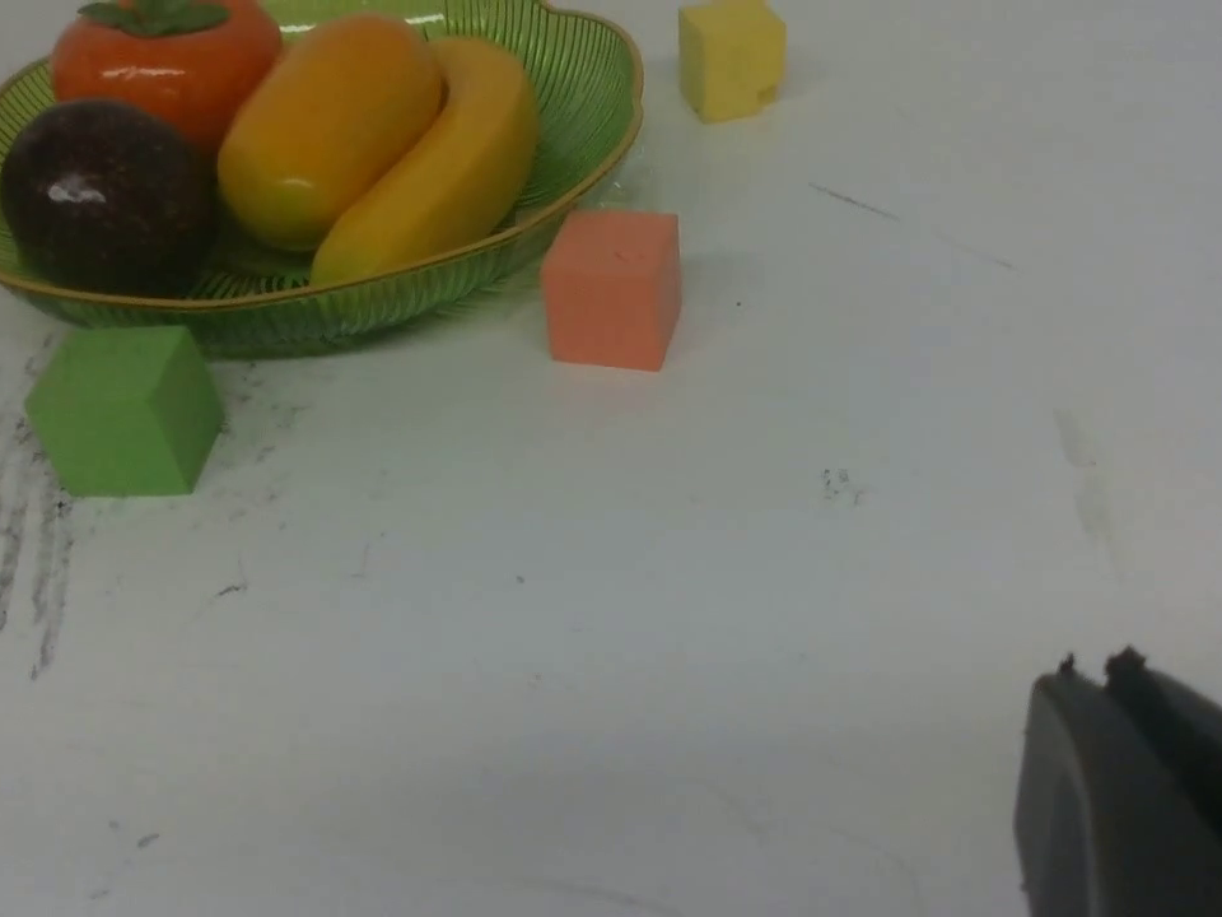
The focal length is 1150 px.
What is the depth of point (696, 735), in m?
0.258
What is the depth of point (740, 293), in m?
0.384
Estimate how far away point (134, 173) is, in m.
0.352
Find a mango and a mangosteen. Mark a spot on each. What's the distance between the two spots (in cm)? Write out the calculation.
Mango: pixel (339, 110), depth ≈ 38.0 cm
Mangosteen: pixel (107, 189), depth ≈ 35.0 cm
Gap in the image plane ≈ 7.0 cm
Depth gap = 38.0 − 35.0 = 3.0 cm
Total distance = √(gap in the image plane² + depth gap²) = √(7.0² + 3.0²) = 7.6 cm
